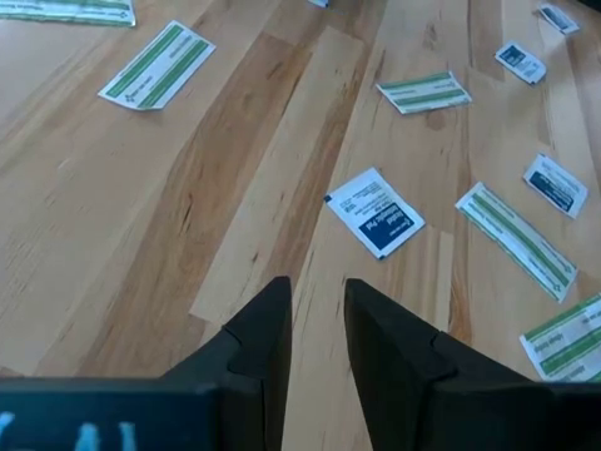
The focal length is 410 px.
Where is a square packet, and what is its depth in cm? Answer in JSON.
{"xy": [374, 212], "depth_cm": 25.1}
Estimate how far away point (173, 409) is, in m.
0.035
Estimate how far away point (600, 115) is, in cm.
40.7
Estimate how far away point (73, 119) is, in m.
0.222
